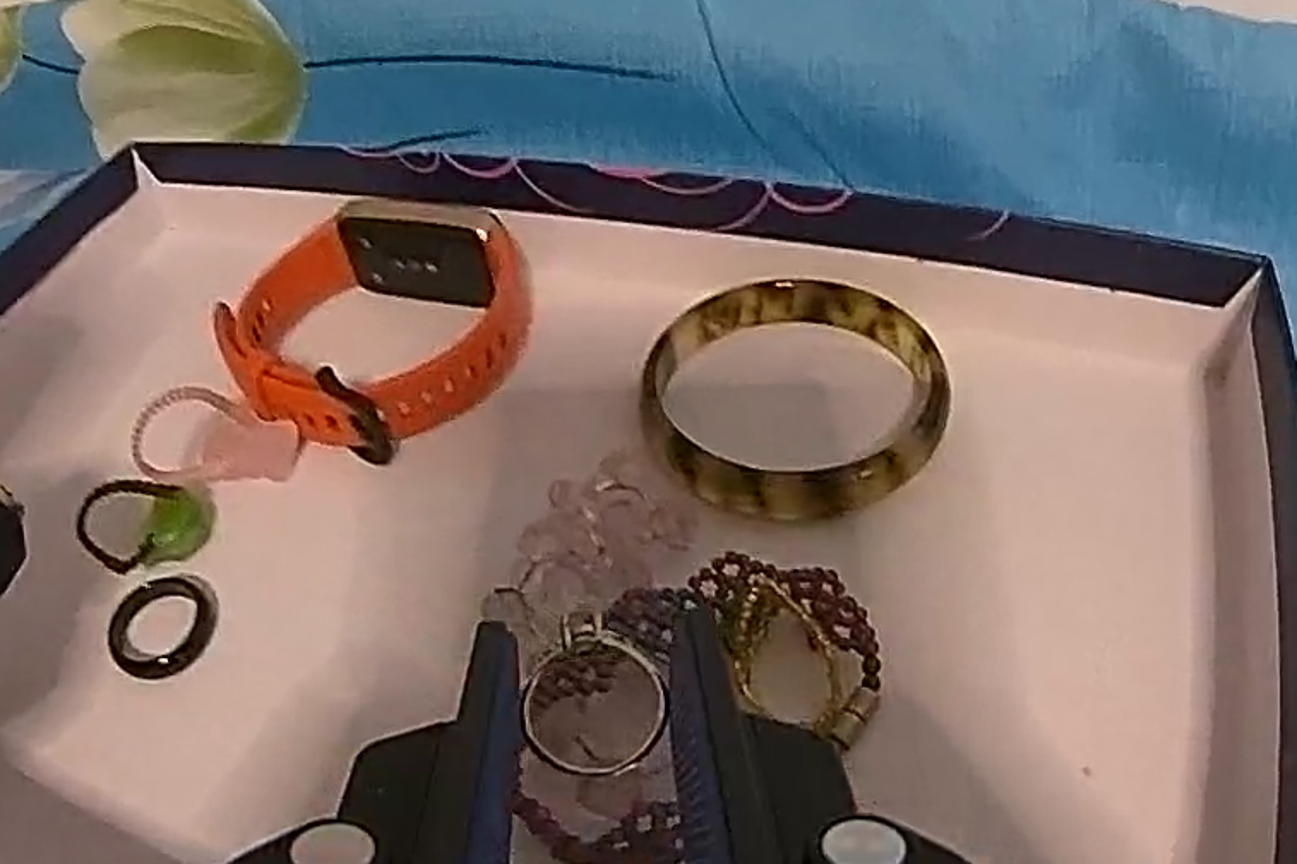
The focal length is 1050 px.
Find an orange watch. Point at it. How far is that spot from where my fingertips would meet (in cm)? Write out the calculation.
Where the fingertips would meet: pixel (595, 684), depth ≈ 12.9 cm
Orange watch: pixel (453, 256), depth ≈ 23.7 cm
Ahead = object depth − fingertip depth = 23.7 − 12.9 = 10.8 cm
Right of the fingertips ≈ -3.1 cm
Down from the fingertips ≈ -6.8 cm
Total distance = √(ahead² + right² + down²) = √(10.8² + (-3.1)² + (-6.8)²) = 13.1 cm
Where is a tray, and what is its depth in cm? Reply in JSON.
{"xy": [1090, 597], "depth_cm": 16.5}
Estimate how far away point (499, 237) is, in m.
0.230
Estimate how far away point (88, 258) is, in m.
0.275
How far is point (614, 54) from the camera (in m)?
0.293
